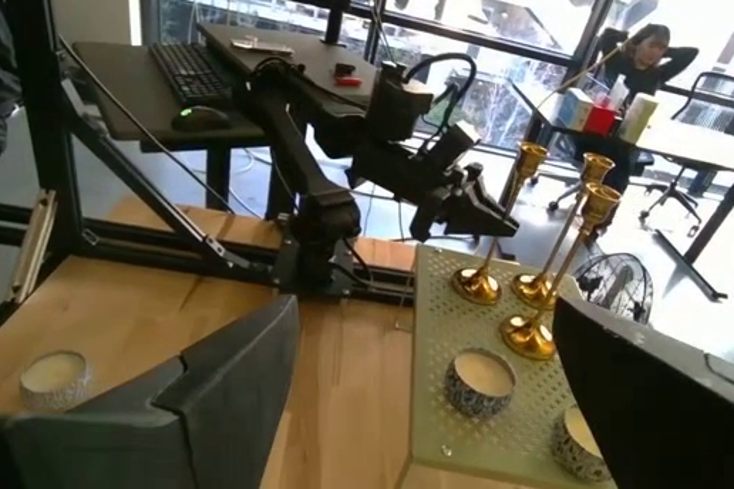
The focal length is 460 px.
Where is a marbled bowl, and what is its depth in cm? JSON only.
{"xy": [478, 373], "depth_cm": 42.1}
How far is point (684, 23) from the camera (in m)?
3.56
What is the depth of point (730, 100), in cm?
383.1
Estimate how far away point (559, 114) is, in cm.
238.6
